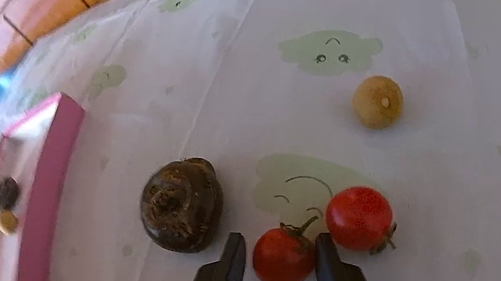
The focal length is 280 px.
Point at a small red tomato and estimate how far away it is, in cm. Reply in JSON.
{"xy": [358, 217], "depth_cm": 10.9}
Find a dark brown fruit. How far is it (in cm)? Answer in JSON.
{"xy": [181, 198], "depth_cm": 12.7}
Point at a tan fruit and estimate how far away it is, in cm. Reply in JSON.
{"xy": [378, 98], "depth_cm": 12.7}
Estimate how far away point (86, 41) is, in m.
0.31
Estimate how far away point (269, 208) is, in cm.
14.0
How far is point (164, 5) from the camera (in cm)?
26.6
